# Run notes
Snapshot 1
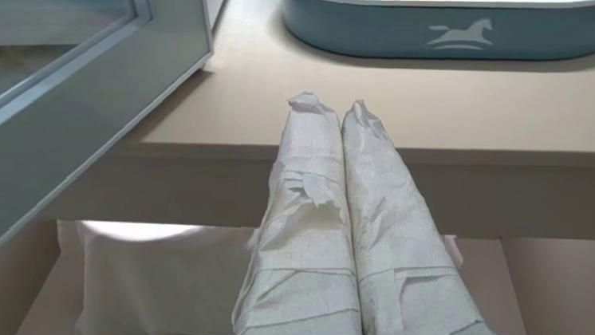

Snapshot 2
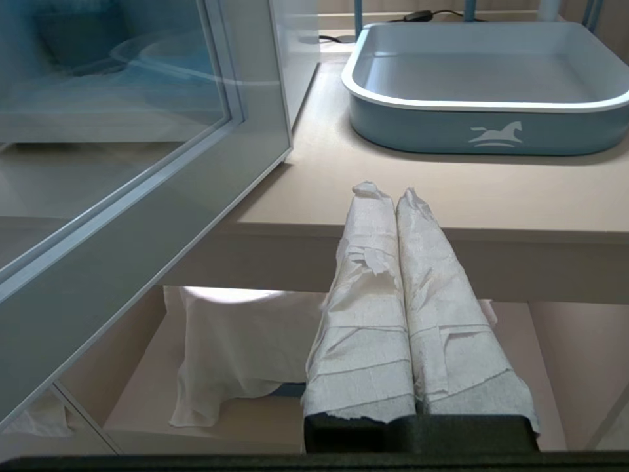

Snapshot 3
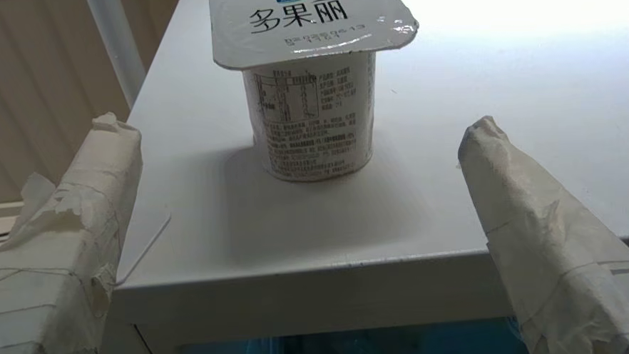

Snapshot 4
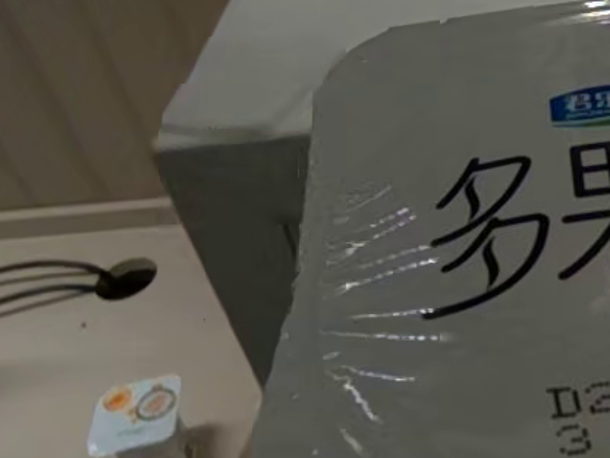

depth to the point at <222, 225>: 211 mm.
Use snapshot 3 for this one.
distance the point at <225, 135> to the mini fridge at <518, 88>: 130 mm.
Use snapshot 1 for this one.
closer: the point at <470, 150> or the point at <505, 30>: The point at <470, 150>.
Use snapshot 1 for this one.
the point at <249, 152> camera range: 401 mm.
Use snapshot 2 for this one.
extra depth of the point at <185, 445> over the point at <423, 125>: 341 mm.
